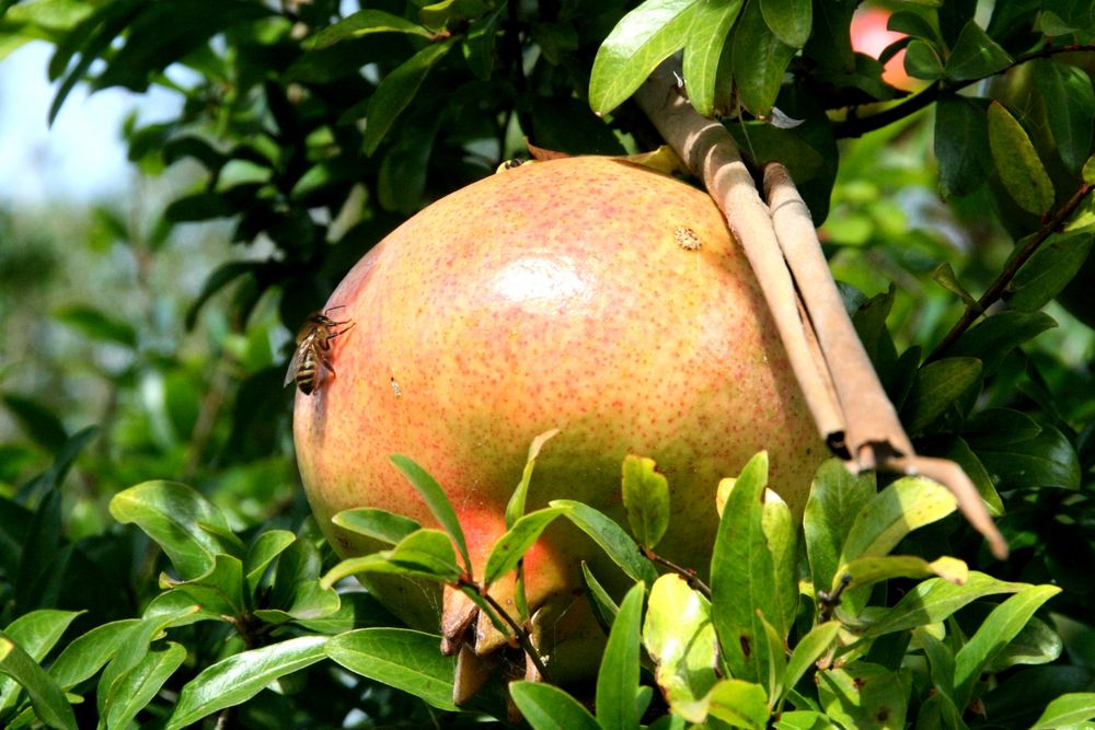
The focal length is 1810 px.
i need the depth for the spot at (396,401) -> 0.338m
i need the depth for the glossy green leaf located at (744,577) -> 0.309m
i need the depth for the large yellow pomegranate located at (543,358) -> 0.327m
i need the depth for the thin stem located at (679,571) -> 0.335m
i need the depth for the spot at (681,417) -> 0.326m
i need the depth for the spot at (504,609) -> 0.332m
